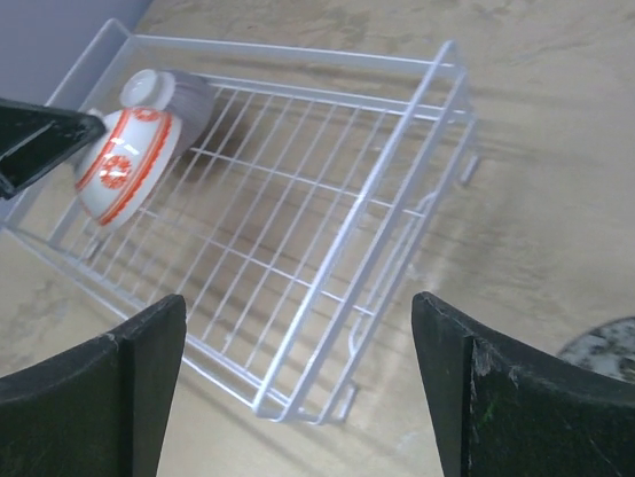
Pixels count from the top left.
Input: Does the left half of the photo contain more or less of the orange-and-white bowl near (x=118, y=170) than the right half? Format: JSON
Output: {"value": "more"}
Input: If you faced the camera, which of your ears, left or right, would be nearer to the orange-and-white bowl near (x=118, y=170)? Format: JSON
Output: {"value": "right"}
